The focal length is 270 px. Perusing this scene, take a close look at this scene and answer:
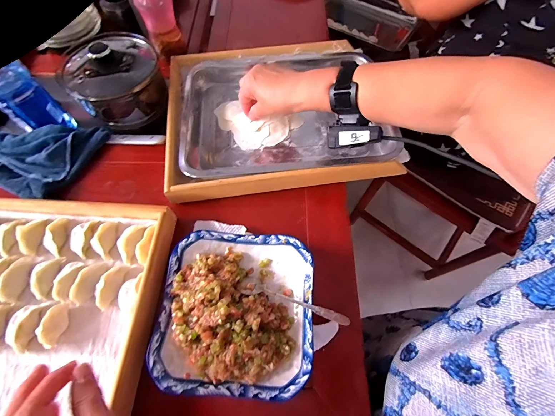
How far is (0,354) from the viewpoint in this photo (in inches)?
13.26

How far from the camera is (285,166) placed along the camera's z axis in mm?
410

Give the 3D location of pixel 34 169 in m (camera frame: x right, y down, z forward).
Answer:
(-0.391, -0.062, 0.435)

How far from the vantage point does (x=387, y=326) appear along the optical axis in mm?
448

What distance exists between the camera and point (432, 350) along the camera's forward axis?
236mm

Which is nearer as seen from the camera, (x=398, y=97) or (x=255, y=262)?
(x=398, y=97)

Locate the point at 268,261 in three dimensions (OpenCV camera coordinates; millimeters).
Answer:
(-12, 73, 368)

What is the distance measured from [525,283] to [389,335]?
28.3cm

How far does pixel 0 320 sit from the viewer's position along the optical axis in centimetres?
34.0

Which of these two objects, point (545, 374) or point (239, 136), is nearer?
point (545, 374)

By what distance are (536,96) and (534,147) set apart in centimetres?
5.7

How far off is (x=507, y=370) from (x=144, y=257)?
14.74 inches

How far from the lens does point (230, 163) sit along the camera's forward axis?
0.453m

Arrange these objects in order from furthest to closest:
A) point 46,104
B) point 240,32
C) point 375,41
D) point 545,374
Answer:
point 375,41 → point 240,32 → point 46,104 → point 545,374

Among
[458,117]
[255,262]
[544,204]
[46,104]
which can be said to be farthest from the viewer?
[46,104]

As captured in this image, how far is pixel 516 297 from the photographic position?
190 millimetres

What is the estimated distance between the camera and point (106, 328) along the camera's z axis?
1.132ft

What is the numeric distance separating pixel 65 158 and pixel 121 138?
0.091 metres

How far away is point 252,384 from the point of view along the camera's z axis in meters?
0.297

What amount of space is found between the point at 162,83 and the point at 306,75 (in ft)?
0.979

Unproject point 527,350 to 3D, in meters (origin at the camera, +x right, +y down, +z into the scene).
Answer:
(0.156, 0.089, 0.170)

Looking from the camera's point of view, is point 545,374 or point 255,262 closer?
point 545,374

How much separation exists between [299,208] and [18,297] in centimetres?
40.0
